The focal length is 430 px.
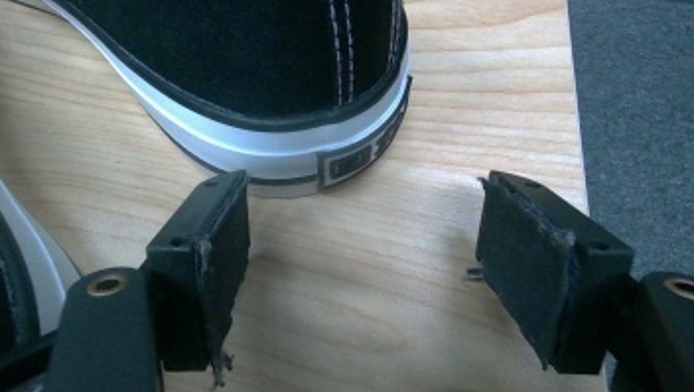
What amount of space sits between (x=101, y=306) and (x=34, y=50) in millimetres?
136

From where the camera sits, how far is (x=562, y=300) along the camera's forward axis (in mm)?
72

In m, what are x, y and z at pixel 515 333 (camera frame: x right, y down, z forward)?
(0.041, 0.034, 0.108)

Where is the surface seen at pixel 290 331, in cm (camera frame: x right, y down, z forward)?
(-1.4, 3.4, 10.7)

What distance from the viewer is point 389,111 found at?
107mm

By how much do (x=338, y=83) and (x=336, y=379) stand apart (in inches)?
2.68

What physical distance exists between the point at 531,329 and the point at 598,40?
1224 mm

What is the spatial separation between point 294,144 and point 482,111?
7.0cm

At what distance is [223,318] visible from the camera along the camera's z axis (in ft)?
0.249

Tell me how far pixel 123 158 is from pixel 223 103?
0.057 metres

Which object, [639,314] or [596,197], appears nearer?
[639,314]

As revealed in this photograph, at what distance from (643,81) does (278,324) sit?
1.179 m

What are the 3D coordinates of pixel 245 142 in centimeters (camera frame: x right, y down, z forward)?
(-2.3, -1.2, 9.5)

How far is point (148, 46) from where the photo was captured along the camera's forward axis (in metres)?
0.087

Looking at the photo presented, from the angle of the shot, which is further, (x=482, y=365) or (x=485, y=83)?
(x=485, y=83)

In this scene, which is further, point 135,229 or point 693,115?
point 693,115

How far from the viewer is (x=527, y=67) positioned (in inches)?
5.74

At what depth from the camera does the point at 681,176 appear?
0.892m

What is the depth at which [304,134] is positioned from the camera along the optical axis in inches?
3.69

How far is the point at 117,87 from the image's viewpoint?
0.456 feet

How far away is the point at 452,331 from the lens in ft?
0.354

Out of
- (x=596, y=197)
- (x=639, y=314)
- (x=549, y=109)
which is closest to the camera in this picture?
(x=639, y=314)

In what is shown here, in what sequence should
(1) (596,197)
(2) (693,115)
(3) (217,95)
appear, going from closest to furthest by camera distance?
(3) (217,95), (1) (596,197), (2) (693,115)
